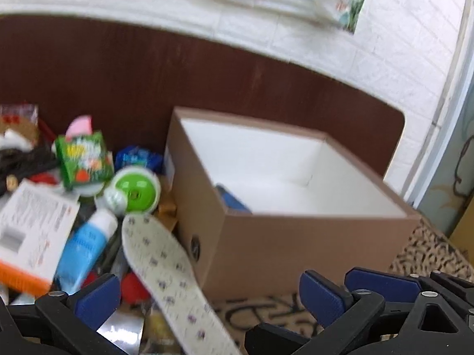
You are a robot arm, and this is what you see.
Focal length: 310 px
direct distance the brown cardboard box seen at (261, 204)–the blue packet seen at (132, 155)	22 cm
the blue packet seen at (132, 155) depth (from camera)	43 cm
